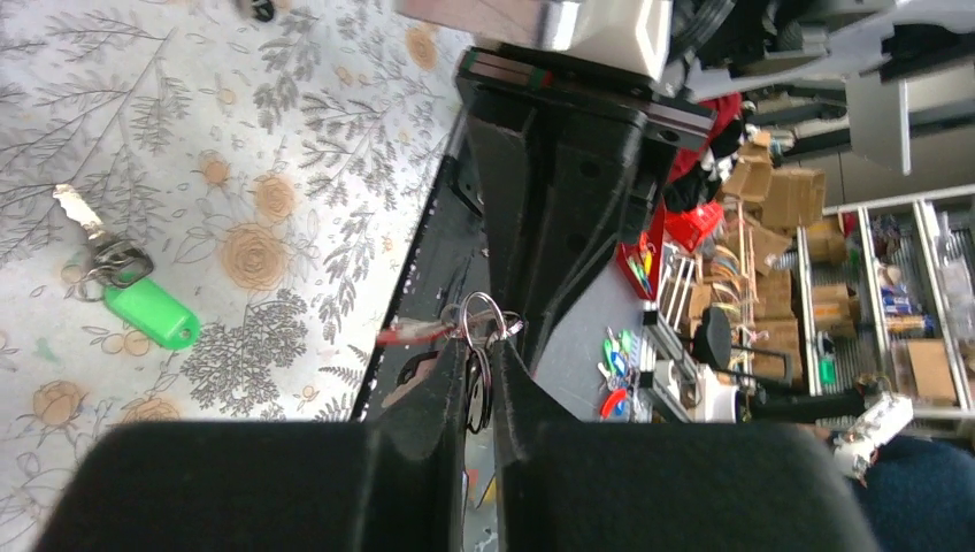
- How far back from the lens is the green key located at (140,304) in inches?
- Depth: 9.6 in.
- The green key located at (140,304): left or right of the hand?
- That's left.
